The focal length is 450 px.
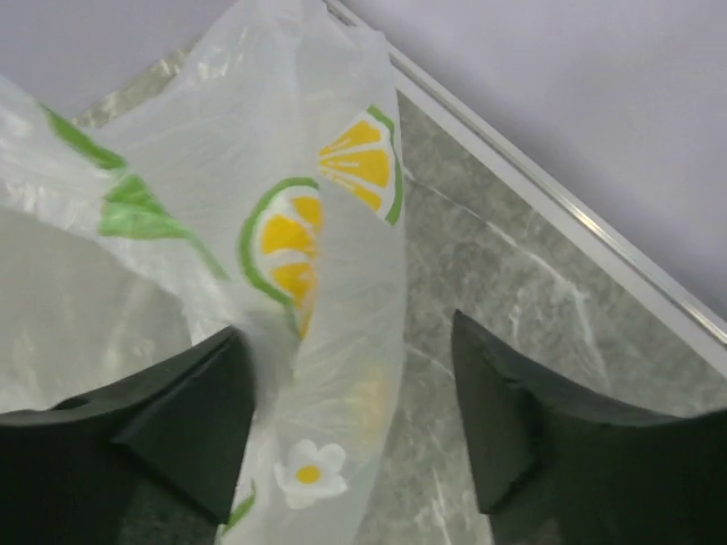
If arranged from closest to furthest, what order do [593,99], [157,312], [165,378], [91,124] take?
1. [165,378]
2. [593,99]
3. [157,312]
4. [91,124]

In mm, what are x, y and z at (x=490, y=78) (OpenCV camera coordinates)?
(114, -186, 430)

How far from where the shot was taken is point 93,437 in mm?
61

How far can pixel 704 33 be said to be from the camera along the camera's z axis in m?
0.252

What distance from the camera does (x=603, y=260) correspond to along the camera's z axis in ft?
1.222

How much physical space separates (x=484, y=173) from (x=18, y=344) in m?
0.452

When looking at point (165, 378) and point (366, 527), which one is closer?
point (165, 378)

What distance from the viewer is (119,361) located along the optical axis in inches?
15.12

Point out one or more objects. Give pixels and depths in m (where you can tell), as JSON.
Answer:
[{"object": "metal rail", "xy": [568, 216], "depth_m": 0.390}, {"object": "bag", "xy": [329, 226]}]

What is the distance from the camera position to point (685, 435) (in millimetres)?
41

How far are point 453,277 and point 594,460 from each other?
0.328 meters

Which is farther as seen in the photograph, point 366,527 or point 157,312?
point 157,312

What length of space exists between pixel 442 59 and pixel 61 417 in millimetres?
475

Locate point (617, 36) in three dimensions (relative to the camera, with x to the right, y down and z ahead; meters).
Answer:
(0.164, -0.156, 0.295)

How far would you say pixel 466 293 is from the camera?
14.69 inches

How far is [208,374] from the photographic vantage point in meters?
0.100

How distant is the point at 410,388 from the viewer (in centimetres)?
35.1

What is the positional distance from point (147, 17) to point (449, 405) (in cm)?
49.1
